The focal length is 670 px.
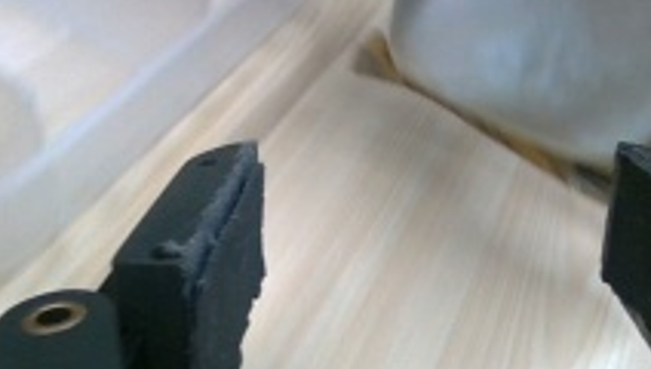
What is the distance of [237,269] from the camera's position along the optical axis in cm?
8.9

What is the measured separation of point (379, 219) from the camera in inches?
9.66

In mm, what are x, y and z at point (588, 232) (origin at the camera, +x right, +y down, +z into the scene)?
(106, 19, 261)

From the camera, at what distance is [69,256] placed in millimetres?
214

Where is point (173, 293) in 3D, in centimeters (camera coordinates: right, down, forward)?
(-1.6, 1.1, 7.1)

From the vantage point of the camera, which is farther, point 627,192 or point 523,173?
point 523,173

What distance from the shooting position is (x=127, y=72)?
0.876 feet

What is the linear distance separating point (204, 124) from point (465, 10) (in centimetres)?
11.4

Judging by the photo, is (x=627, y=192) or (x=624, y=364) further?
(x=624, y=364)

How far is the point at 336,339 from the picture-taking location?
0.699 feet

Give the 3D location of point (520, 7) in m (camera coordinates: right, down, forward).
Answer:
(0.055, -0.050, 0.182)

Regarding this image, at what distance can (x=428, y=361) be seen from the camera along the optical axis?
0.214 m

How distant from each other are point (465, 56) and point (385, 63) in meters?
0.110

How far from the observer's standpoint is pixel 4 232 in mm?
180

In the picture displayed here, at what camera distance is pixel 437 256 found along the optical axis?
240 millimetres

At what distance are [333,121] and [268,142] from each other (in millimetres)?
30

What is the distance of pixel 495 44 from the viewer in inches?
7.48

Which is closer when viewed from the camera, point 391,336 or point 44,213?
point 44,213

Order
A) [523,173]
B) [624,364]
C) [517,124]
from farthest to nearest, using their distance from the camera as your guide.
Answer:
[523,173] > [624,364] > [517,124]

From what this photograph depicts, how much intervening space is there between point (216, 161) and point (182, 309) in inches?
1.13

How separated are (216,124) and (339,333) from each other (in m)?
0.095

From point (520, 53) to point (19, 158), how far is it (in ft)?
0.479

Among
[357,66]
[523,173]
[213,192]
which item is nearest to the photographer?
[213,192]
